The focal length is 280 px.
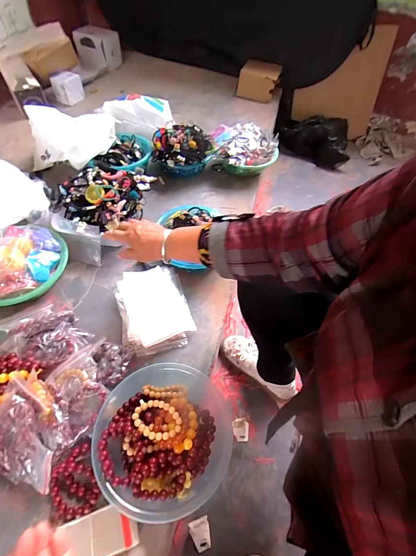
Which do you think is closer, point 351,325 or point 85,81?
point 351,325

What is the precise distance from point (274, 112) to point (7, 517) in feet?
5.858

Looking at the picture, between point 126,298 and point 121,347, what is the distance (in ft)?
0.374

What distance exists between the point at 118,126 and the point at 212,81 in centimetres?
79.1

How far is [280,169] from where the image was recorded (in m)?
1.429

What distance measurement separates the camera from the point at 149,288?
27.30 inches

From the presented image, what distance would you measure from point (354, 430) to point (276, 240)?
0.251 meters

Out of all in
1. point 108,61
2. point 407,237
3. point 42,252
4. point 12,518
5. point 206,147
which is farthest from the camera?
point 108,61

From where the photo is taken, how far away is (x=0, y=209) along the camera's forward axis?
800 millimetres

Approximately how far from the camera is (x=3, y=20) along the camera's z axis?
1.206 metres

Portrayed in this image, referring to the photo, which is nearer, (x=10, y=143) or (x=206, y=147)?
(x=206, y=147)

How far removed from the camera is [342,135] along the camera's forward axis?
55.95 inches

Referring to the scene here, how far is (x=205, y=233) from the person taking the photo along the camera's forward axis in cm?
46.4

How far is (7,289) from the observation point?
622mm

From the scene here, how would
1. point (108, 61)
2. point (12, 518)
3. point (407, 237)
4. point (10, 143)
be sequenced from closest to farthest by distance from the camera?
point (407, 237) < point (12, 518) < point (10, 143) < point (108, 61)

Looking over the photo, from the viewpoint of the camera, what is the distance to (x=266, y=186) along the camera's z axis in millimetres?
1352

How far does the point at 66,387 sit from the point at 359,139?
1.849m

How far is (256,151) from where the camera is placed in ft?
3.162

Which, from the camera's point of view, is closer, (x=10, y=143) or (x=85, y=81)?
(x=10, y=143)

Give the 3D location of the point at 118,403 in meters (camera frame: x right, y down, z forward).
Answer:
(-0.171, 0.240, 0.529)

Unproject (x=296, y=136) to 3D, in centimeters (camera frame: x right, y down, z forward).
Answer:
(46.3, -73.9, 145.2)

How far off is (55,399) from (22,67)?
147.8 cm

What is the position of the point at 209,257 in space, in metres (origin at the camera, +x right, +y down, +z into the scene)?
(0.003, -0.035, 0.463)
